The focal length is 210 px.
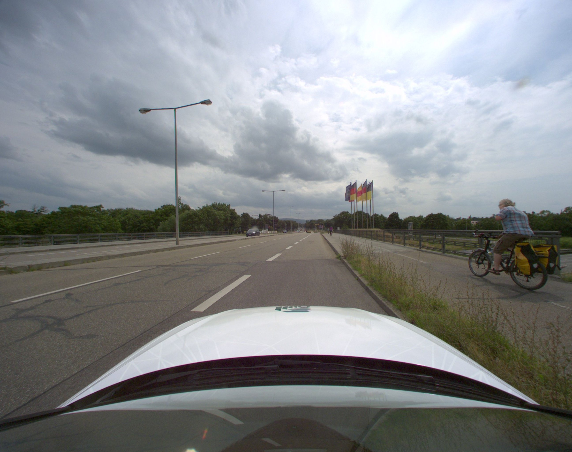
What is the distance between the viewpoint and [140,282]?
5.91 meters

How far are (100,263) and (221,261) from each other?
4.82 m

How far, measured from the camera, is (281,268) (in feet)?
26.3

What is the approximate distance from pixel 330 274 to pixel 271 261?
3.28 metres

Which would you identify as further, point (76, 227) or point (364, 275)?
point (76, 227)

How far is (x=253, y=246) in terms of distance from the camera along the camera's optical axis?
1829 cm

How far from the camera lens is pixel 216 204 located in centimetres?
6477

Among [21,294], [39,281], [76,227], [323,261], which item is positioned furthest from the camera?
[76,227]

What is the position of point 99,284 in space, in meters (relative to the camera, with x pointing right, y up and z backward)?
(-5.04, -1.57, -5.66)

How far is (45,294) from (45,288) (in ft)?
2.74

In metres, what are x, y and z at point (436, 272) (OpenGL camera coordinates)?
(4.36, -1.38, -6.35)

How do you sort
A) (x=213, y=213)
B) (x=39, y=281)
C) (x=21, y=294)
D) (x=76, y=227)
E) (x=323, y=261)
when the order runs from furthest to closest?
(x=76, y=227) → (x=213, y=213) → (x=323, y=261) → (x=39, y=281) → (x=21, y=294)

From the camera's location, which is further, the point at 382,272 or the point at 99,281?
the point at 99,281

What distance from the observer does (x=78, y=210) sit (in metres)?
60.6

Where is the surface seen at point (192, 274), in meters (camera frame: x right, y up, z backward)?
(-3.17, -1.60, -6.97)

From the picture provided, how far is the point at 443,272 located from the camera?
20.3 feet

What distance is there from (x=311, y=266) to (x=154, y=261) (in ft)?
22.5

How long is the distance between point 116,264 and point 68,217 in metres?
78.4

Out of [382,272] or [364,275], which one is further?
[364,275]

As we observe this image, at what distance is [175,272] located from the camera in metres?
7.27

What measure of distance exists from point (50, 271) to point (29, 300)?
4.14 m

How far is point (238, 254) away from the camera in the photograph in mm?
12175

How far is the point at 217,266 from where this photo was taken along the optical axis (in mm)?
8466
